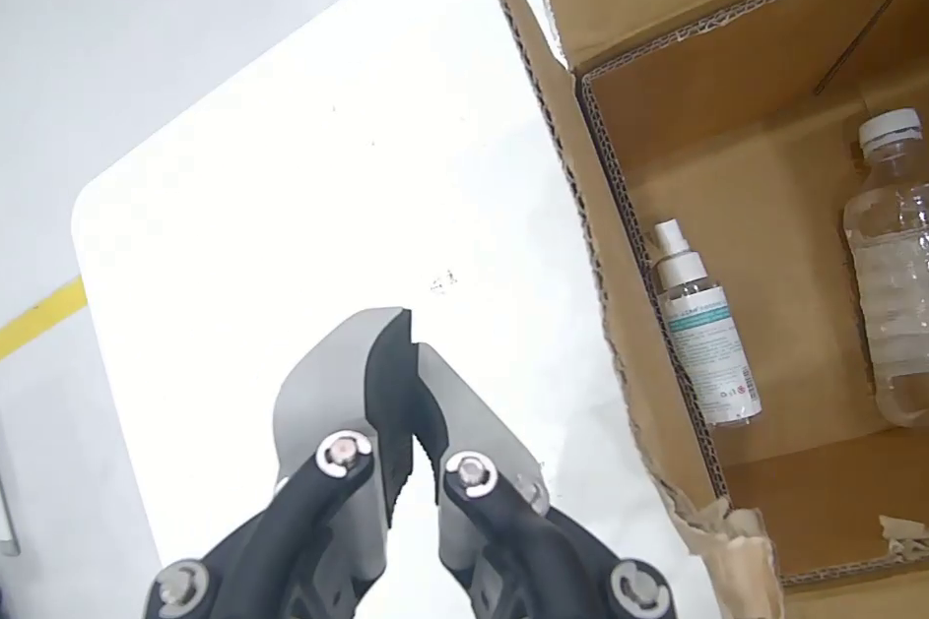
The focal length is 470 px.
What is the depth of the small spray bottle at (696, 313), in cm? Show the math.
Real span ≈ 13.8 cm
Opposite edges: (666, 221), (734, 424)
Span in the image = √((734 − 666)² + (424 − 221)²) = 214 px
Depth = focal length × real span ÷ span in the image = 470 × 13.8 ÷ 214 = 30.3 cm
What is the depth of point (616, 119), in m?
0.250
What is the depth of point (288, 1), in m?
1.129
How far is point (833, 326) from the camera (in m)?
0.296
